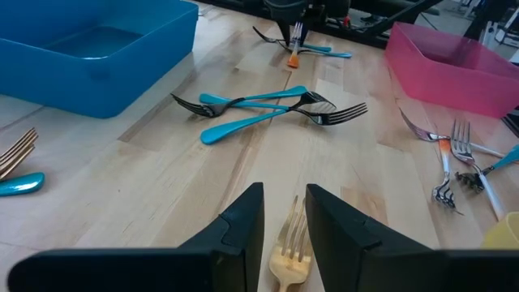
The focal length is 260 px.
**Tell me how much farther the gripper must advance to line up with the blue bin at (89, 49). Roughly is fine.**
12in

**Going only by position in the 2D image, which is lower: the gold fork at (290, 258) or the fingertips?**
The gold fork at (290, 258)

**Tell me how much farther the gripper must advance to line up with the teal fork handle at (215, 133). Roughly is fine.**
7in

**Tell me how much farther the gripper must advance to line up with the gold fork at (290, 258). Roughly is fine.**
2in

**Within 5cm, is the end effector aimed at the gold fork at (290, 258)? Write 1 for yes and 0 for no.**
0

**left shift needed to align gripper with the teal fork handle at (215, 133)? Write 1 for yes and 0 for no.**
1

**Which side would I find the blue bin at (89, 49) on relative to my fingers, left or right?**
Left

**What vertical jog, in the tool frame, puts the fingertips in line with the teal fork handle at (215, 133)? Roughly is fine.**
1in down

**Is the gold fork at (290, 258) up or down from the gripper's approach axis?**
Down

